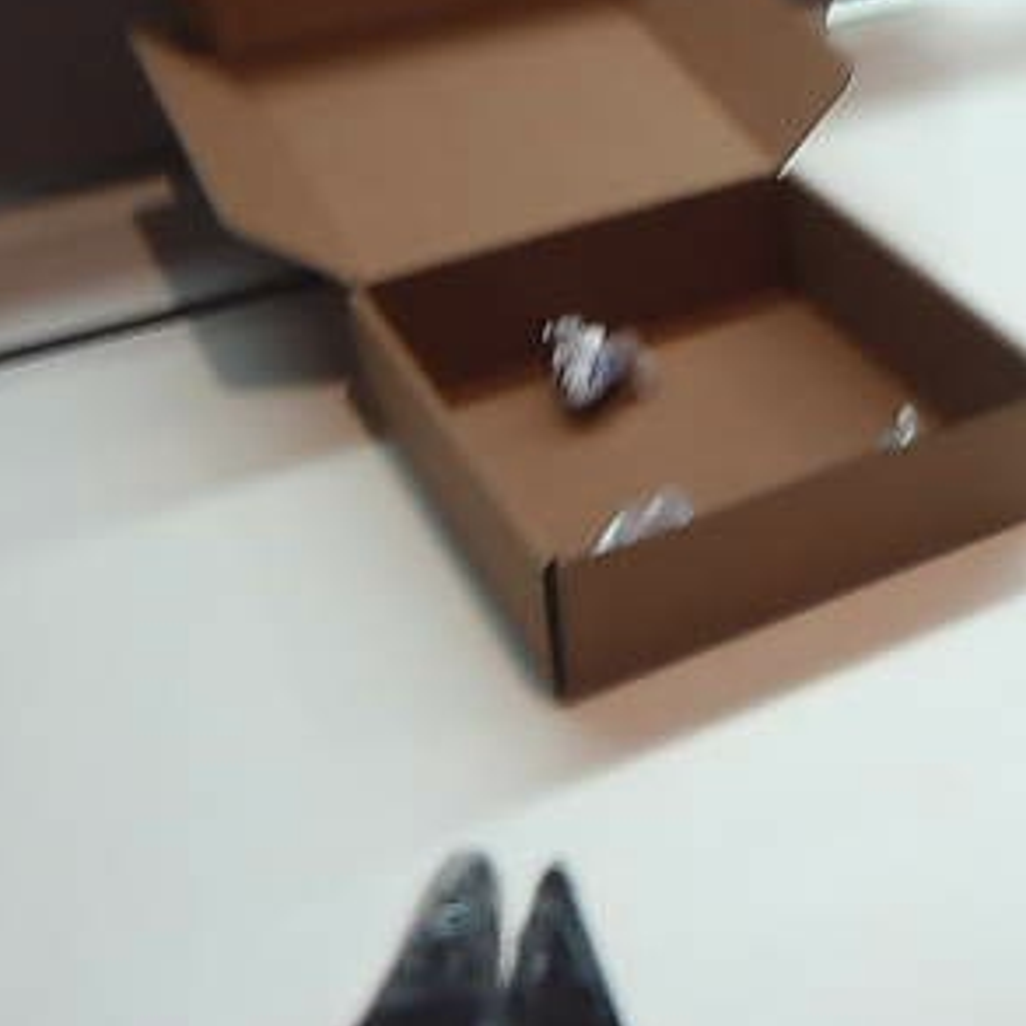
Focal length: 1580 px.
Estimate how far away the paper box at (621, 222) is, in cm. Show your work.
Actual span ≈ 25.6 cm
Endpoints: (365, 398), (845, 69)
Apparent span = √((845 − 365)² + (398 − 69)²) = 582 px
Depth = focal length × actual span / apparent span = 1580 × 25.6 / 582 = 69.5 cm
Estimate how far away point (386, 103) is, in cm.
72.9
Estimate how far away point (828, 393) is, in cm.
65.9
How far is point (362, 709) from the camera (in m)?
0.521
